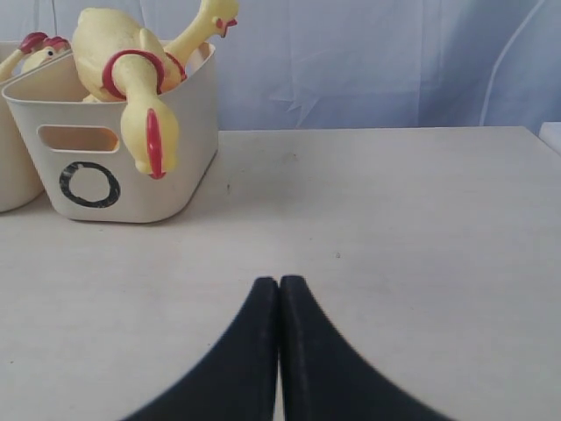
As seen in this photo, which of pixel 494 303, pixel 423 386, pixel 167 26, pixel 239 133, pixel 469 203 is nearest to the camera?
pixel 423 386

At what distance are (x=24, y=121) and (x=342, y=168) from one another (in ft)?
1.207

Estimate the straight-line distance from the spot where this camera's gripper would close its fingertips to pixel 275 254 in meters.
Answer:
0.313

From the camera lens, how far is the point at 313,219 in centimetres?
48.2

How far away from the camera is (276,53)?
0.747 m

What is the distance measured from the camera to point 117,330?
0.357 meters

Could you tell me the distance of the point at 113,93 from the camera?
398 mm

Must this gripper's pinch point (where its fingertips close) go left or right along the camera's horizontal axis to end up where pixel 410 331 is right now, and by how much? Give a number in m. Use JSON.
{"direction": "right", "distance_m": 0.106}

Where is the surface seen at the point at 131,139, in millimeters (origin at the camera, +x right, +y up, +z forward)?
(-98, 35, 286)

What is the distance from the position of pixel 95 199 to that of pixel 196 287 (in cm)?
15.4

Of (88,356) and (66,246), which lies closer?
(88,356)

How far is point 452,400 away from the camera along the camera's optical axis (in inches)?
11.73

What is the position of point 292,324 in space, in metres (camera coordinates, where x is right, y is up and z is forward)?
(0.003, -0.027, 0.090)

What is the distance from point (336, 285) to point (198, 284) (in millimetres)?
126

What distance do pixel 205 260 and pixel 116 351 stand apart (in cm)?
11.7

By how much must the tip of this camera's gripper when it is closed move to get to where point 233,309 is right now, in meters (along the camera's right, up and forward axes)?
(-0.039, -0.069, 0.252)

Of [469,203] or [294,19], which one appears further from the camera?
[294,19]

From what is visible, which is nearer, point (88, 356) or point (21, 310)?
point (88, 356)

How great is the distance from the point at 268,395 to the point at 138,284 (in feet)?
1.186

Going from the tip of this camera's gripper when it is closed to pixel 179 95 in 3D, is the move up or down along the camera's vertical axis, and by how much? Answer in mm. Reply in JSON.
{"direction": "up", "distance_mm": 128}

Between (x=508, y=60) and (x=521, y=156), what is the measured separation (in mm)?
223

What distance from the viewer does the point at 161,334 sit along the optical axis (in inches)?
13.84

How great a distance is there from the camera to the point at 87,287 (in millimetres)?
400

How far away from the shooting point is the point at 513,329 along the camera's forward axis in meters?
0.348

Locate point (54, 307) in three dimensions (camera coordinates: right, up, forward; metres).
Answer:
(-0.195, -0.100, 0.380)

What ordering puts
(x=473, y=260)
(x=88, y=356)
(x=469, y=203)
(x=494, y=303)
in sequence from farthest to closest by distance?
1. (x=469, y=203)
2. (x=473, y=260)
3. (x=494, y=303)
4. (x=88, y=356)

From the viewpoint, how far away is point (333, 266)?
0.416m
